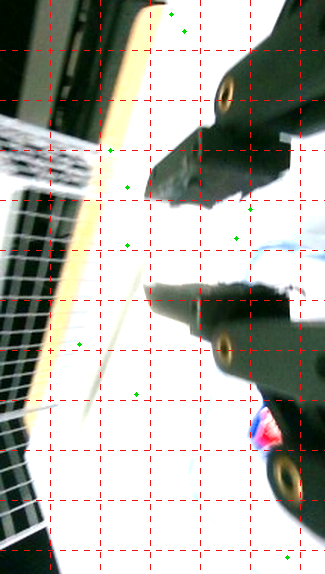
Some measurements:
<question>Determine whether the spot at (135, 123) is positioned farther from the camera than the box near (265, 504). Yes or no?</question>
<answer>Yes.</answer>
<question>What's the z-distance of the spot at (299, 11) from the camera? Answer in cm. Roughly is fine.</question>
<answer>Looks like 5 cm.</answer>
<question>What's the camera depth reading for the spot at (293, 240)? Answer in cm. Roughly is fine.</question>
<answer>The camera is 25 cm from the spot at (293, 240).</answer>
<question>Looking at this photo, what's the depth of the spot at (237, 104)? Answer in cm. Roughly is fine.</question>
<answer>Estimated at 6 cm.</answer>
